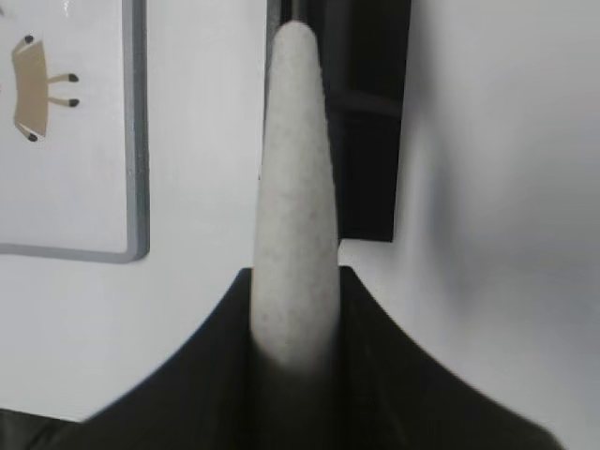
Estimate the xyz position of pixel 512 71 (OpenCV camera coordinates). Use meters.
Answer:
(0.115, -0.074, 0.254)

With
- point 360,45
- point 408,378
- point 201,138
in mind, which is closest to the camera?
point 408,378

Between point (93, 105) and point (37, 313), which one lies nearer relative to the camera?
point (93, 105)

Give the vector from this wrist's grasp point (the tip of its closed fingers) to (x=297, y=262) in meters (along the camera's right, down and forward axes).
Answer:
(0.000, -0.015, -0.033)

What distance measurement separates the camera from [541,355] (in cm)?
27.8

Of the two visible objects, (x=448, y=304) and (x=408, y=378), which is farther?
(x=448, y=304)

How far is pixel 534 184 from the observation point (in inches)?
10.30

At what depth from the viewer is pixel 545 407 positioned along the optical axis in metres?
0.283

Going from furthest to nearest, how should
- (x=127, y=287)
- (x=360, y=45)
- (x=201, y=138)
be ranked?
1. (x=127, y=287)
2. (x=201, y=138)
3. (x=360, y=45)

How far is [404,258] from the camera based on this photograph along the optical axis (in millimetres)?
282

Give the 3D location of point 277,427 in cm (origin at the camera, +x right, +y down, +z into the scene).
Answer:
(-0.4, 3.8, 8.1)

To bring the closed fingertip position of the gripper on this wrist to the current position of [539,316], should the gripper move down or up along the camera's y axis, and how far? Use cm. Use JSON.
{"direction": "down", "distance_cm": 3.9}

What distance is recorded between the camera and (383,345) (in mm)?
81

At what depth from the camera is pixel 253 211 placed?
29.5 centimetres

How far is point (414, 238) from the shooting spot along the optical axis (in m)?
0.279

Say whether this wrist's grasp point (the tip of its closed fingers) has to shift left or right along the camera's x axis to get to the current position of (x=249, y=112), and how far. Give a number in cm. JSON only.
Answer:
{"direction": "left", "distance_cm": 3.1}

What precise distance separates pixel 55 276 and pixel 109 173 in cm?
8.9

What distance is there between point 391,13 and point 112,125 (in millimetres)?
184

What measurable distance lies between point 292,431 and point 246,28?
247 mm

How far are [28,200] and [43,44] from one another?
10.3cm

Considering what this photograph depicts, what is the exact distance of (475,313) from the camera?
0.281 metres

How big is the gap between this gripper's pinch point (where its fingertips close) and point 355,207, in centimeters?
16.2

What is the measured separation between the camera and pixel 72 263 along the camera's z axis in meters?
0.323

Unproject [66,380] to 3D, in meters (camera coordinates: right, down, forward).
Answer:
(-0.174, 0.127, 0.342)

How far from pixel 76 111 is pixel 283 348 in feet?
0.892

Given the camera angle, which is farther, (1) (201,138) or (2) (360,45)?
(1) (201,138)

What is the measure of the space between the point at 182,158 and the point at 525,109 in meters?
0.206
